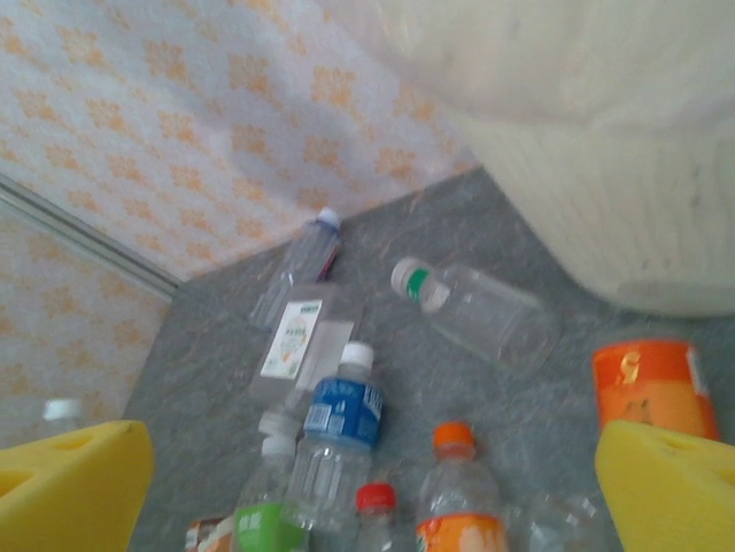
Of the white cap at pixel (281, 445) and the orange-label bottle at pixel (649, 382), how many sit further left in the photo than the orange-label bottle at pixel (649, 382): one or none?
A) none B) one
B
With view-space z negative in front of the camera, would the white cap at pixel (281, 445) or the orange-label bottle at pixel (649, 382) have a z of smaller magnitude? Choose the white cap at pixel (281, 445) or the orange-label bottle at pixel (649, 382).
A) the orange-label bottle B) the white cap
A
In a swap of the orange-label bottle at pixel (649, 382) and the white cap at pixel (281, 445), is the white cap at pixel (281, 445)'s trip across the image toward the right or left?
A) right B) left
A
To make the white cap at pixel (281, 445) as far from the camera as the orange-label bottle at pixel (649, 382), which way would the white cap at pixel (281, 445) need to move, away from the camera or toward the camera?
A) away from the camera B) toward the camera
B
